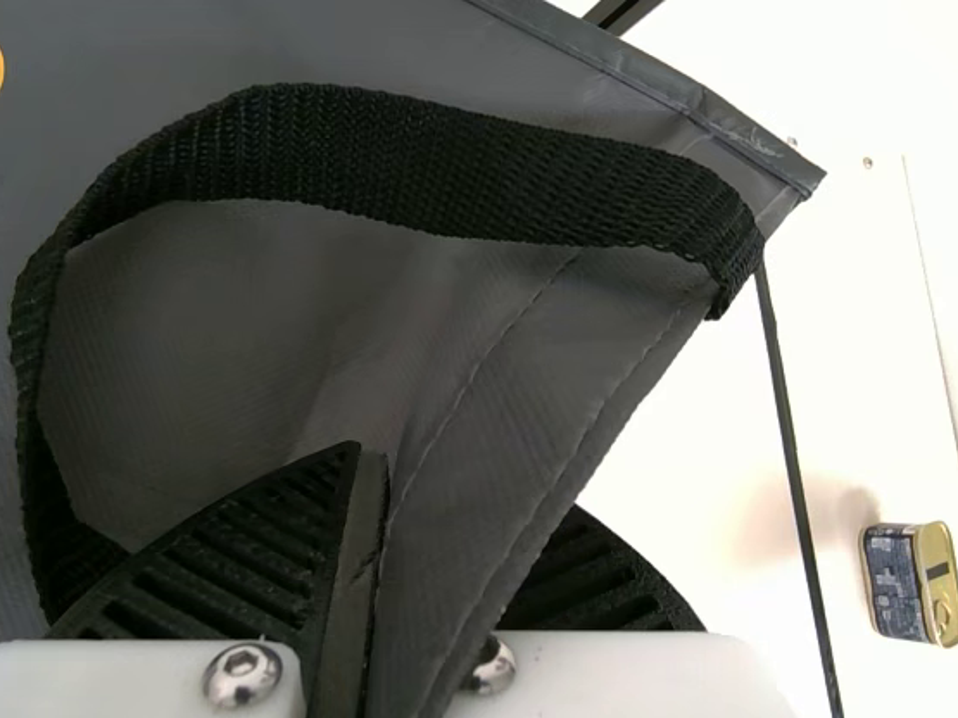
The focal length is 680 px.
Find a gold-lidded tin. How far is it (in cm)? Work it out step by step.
Position in the image: (912, 577)
Edges: (902, 525), (922, 641)
Apparent size = sqrt((922 - 902)^2 + (641 - 525)^2) = 118 px
Real size ≈ 9.1 cm
Distance = focal length * real size / apparent size = 680 * 9.1 / 118 = 52.4 cm
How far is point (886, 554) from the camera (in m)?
0.55
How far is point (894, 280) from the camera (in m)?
0.67
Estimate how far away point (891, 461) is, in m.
0.61
